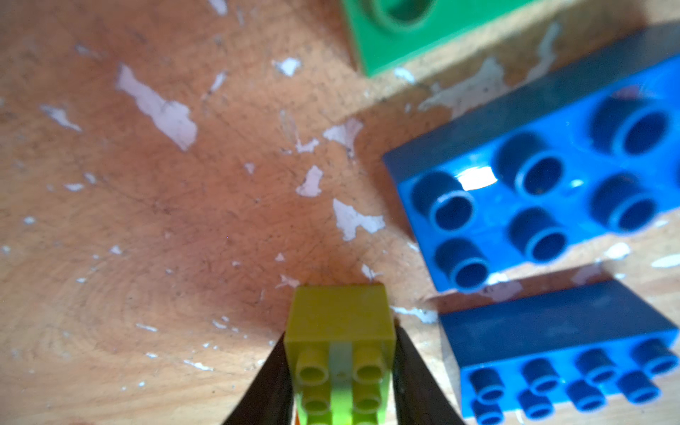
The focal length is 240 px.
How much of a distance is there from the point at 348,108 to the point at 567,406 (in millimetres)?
183

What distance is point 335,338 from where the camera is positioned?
69 millimetres

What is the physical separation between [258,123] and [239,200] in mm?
21

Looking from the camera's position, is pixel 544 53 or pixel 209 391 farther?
pixel 209 391

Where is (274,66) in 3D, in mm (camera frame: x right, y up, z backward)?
(-15, 29, -53)

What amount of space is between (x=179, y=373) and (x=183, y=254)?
0.066 metres

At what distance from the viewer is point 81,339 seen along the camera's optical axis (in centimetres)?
9.2

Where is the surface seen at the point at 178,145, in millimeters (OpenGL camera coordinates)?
(-42, 14, -60)

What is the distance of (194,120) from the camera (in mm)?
58

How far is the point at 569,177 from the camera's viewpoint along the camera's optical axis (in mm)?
45

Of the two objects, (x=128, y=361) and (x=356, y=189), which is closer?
(x=356, y=189)

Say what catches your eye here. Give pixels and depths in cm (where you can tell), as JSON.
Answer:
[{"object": "green brick", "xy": [397, 33]}, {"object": "small lime brick", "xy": [338, 316], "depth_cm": 7.4}]

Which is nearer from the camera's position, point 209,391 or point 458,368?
point 458,368

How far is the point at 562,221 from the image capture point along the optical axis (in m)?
0.049

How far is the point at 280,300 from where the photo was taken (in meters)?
0.086

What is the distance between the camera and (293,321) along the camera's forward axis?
7.3 centimetres

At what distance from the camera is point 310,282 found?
82mm

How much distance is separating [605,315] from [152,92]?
14.2 cm
